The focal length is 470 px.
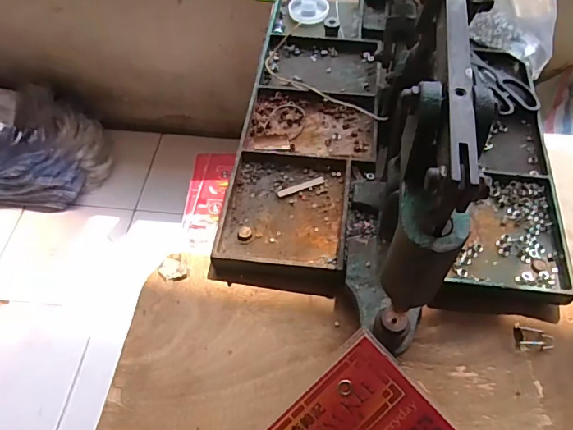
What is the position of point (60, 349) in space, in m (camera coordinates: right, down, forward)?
(-0.565, 0.339, 1.185)

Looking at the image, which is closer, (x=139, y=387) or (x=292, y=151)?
(x=139, y=387)

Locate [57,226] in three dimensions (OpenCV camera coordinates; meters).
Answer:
(-0.683, 0.038, 1.438)

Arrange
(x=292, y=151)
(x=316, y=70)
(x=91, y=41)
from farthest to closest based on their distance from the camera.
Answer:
(x=91, y=41)
(x=316, y=70)
(x=292, y=151)

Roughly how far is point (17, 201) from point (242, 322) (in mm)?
1332

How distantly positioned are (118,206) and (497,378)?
4.266ft

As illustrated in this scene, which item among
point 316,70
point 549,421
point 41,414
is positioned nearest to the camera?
point 549,421

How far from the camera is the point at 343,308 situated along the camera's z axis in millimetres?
458

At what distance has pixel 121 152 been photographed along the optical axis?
1623 millimetres

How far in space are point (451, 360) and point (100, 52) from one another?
141.1 cm

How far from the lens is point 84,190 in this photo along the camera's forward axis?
1.496 meters

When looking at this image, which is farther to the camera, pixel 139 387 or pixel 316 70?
pixel 316 70

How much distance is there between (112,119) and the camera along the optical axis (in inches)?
64.72

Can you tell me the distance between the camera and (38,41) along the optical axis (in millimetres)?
1487

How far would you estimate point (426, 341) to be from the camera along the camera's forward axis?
0.440 m

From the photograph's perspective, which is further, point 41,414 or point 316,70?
point 41,414

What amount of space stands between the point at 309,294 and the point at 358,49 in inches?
14.98

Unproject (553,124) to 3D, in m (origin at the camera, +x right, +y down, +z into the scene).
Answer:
(0.690, -0.233, 1.193)

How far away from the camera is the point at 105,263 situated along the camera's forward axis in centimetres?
134.1

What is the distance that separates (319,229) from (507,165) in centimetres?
24.0

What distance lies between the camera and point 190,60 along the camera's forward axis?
4.635ft

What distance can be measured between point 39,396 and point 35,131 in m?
0.854

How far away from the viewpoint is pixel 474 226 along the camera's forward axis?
49.3 centimetres
